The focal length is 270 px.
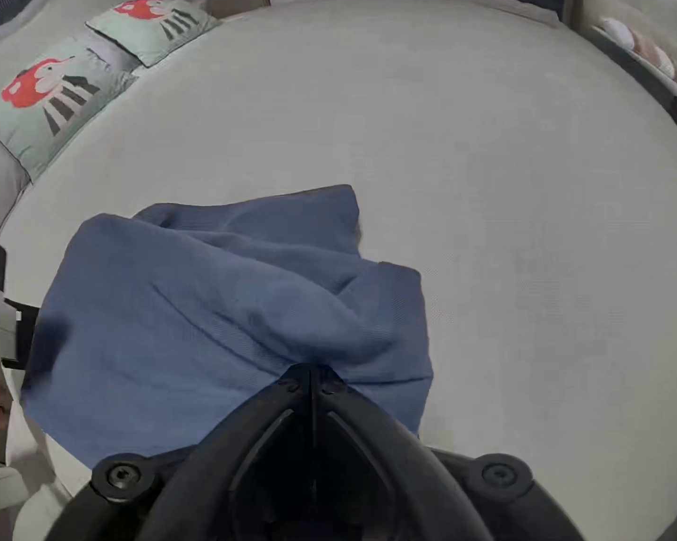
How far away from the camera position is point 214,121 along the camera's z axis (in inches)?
9.42

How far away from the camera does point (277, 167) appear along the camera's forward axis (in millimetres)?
187

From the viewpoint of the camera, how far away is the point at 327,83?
242mm

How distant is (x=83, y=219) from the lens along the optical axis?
0.683ft

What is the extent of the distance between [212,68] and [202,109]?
0.196 meters

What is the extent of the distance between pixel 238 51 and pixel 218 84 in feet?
0.599

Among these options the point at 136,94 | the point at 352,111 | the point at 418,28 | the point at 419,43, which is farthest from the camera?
the point at 136,94

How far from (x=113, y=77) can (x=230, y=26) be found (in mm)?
466

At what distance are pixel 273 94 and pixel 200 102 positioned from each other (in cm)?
11.8

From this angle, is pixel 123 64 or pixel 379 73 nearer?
pixel 379 73

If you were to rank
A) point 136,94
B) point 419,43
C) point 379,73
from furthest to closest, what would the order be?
point 136,94
point 419,43
point 379,73

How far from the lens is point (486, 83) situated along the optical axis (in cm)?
22.3

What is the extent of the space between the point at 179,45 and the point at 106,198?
866 millimetres

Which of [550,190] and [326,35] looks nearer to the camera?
[550,190]

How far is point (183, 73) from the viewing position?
1.261 ft

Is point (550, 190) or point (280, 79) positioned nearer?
point (550, 190)

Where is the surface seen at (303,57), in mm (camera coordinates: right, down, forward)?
(-45, -301, 297)

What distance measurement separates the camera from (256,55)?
0.342 metres

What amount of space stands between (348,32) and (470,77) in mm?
262

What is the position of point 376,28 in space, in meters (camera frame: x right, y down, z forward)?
(0.079, -0.427, 0.344)

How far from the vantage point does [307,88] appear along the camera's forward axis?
24.2 cm

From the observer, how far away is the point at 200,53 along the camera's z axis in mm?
451

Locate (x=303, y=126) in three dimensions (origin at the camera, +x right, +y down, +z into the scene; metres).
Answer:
(-0.029, -0.124, 0.207)
